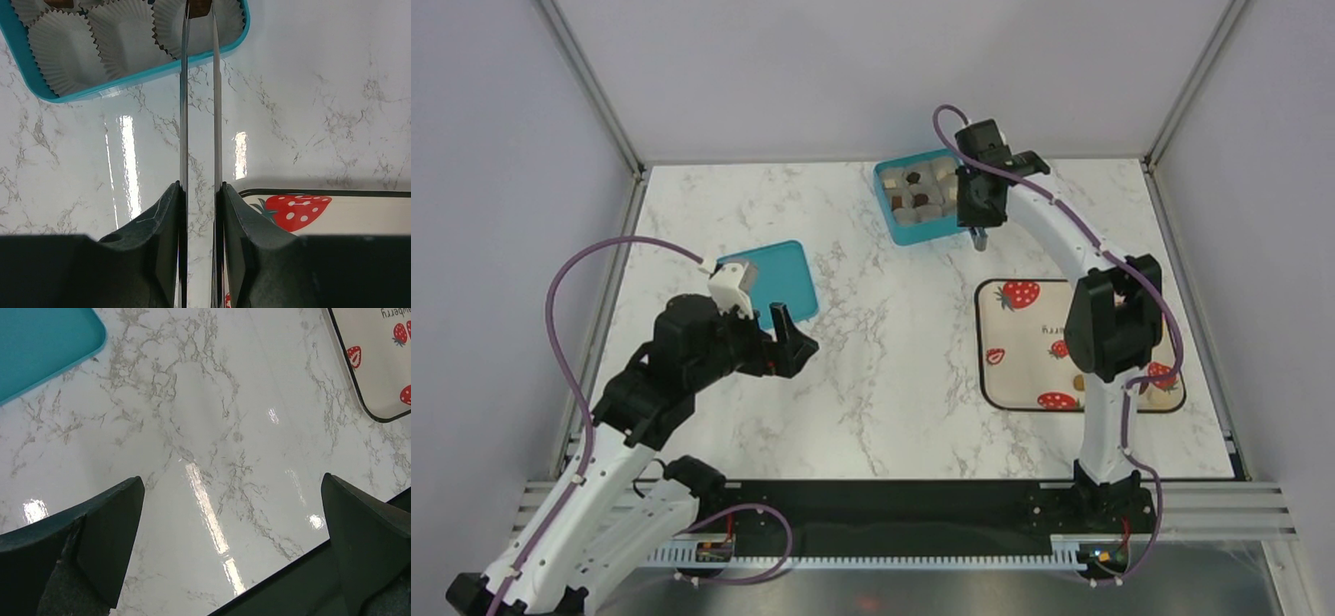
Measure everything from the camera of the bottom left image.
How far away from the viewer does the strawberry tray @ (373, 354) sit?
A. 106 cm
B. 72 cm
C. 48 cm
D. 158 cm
C
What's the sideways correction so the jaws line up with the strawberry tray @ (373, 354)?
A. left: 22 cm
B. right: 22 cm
B
